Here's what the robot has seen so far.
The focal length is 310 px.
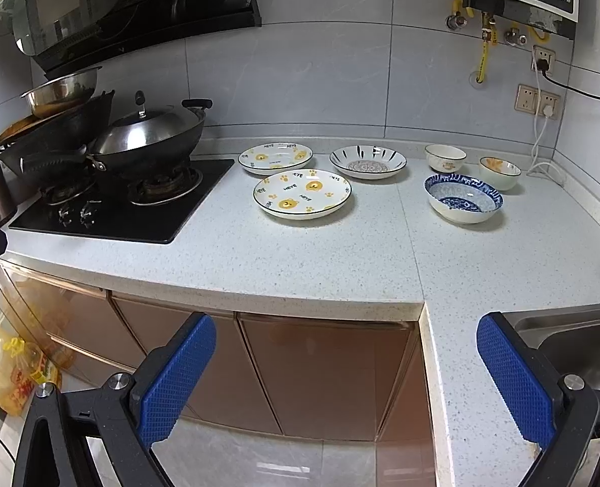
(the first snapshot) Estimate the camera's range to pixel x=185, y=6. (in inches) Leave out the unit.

24.4

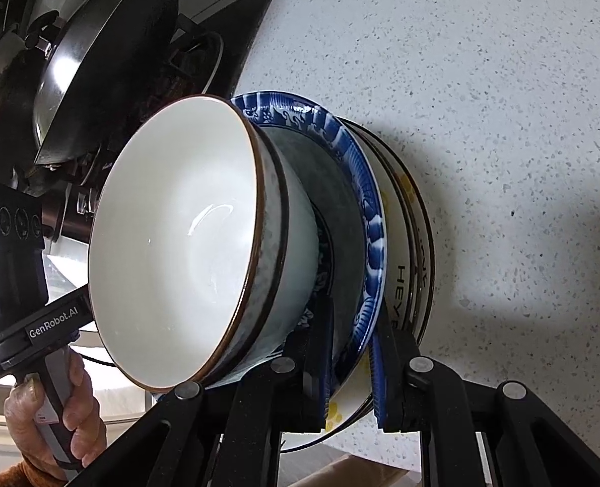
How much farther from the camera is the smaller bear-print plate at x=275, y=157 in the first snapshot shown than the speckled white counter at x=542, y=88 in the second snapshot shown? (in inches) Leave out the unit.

28.5

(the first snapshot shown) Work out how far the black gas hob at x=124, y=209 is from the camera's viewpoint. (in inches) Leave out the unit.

26.2

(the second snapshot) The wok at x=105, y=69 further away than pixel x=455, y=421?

Yes

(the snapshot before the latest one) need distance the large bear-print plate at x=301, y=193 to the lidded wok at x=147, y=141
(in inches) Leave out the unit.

14.3

